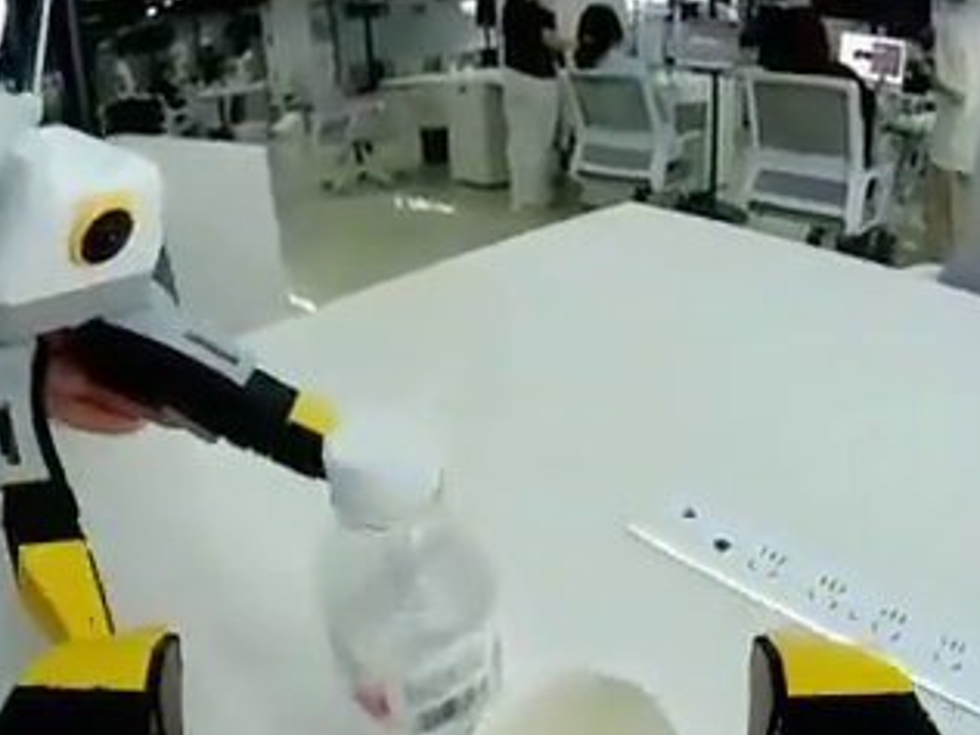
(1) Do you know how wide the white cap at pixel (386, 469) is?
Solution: approximately 32 mm
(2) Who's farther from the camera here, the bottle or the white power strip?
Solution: the white power strip
